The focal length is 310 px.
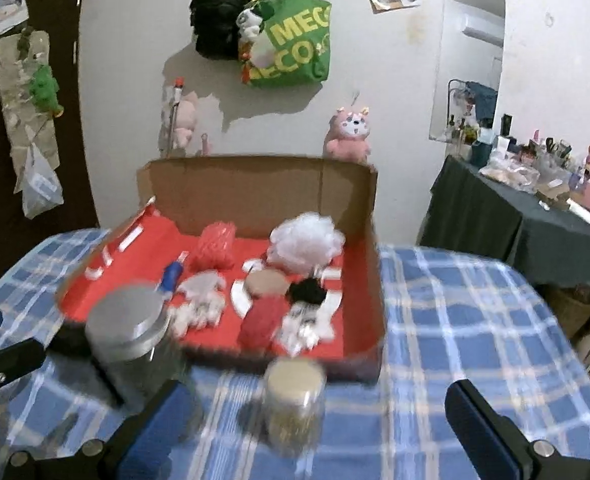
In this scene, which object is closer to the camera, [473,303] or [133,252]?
[473,303]

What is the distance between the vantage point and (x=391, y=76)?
111.1 centimetres

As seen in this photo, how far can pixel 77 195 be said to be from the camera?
1.386 metres

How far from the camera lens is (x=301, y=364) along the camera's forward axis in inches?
7.59

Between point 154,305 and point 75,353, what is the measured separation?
4.75 inches

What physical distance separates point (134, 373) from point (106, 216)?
1763mm

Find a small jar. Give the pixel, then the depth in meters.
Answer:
(292, 398), 0.170 meters

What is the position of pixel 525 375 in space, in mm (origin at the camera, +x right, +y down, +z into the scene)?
(258, 140, 250)

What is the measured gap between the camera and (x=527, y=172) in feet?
2.870

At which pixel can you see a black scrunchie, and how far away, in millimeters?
(308, 290), 345 millimeters

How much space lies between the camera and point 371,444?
20.2 cm

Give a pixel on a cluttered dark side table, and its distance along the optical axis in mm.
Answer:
(542,226), 621 mm

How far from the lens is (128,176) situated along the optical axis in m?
1.457

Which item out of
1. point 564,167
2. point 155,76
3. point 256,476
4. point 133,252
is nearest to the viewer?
point 256,476

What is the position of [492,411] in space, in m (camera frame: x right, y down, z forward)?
(0.058, 0.048, 0.067)

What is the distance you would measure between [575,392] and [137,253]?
1.960 ft

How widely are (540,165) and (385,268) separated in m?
0.971

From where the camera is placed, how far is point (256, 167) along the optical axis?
0.446 m

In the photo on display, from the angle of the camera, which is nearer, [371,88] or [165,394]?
[165,394]

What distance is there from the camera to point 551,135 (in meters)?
1.052
